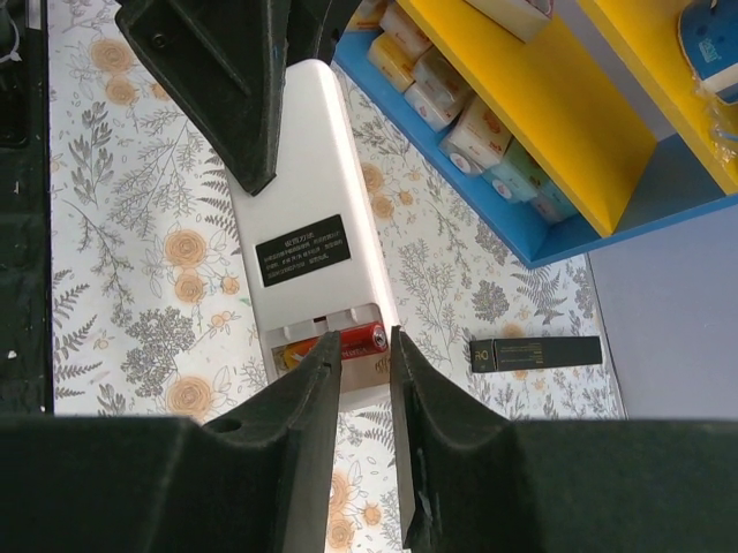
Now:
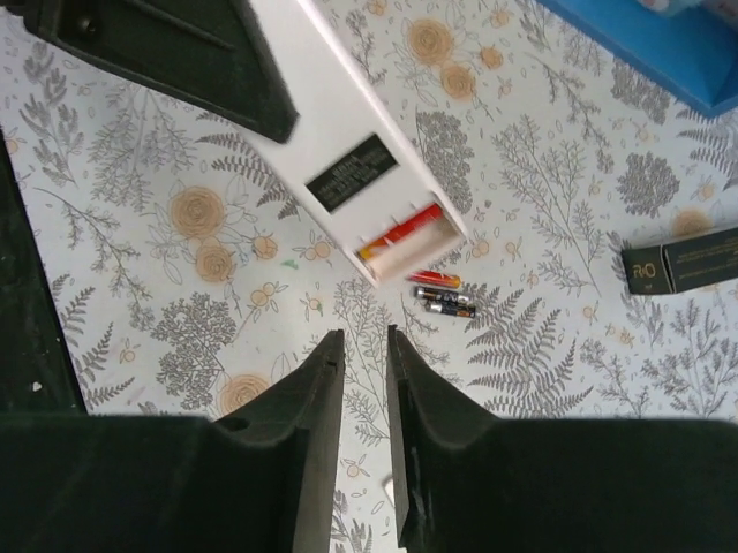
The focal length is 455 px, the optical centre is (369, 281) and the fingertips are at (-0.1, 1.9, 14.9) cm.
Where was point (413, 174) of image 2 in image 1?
[361, 262]
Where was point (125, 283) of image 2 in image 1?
[115, 287]
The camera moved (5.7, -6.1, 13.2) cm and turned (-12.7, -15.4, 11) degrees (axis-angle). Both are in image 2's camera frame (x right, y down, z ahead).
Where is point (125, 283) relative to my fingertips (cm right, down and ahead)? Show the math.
Match in image 1: (115, 287)
Lens distortion: small
Without the rotation = (115, 287) rotated by (12.7, 15.4, -11) degrees = (251, 223)
Disparity in x = 251 − 125 = 126 px
Pixels from centre = 251 − 369 = -118 px
Depth = (focal length × move right − pixels from centre × move ahead) / disparity = (455 × 5.7 − (-118) × 13.2) / 126 = (2593.5 − (-1557.6)) / 126 = 4151.1 / 126 = 32.9 cm
Right of the camera ≈ -17.9 cm
Down from the camera ≈ 0.2 cm
Offset = (right, down, depth) − fingertips = (-17.9, 0.2, 32.9) − (-0.1, 1.9, 14.9) = (-17.8, -1.7, 18.0) cm
Between the fingers? no
